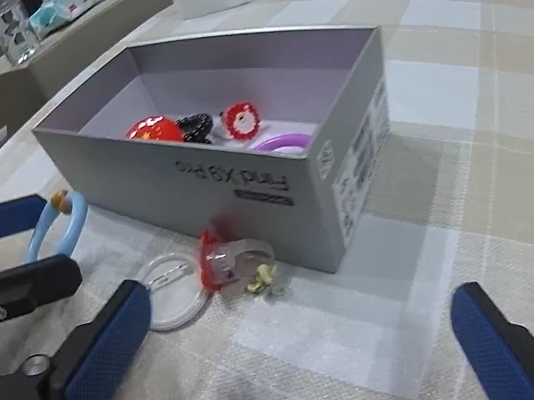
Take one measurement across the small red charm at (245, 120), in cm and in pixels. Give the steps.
True size ~ 2.3 cm
Opposite edges: (224, 126), (260, 117)
Apparent size = sqrt((260 - 224)**2 + (126 - 117)**2) = 37 px
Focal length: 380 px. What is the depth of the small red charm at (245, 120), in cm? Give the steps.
Depth = focal length * true size / apparent size = 380 * 2.3 / 37 = 23.6 cm
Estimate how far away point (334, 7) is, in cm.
38.1
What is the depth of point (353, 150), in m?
0.15
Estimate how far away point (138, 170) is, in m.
0.15
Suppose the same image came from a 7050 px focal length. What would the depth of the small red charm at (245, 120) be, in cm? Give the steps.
Depth = focal length * true size / apparent size = 7050 * 2.3 / 37 = 438.2 cm
